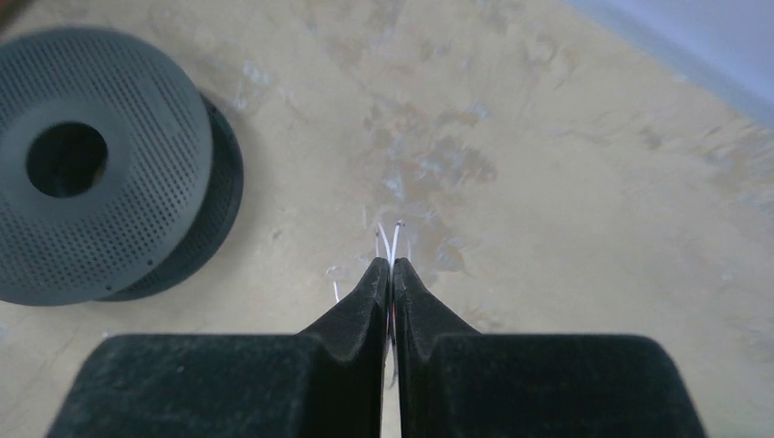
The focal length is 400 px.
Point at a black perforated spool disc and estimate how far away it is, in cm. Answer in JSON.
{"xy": [106, 120], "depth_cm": 27.6}
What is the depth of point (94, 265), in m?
0.259
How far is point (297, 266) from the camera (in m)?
0.330
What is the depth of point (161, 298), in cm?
32.2
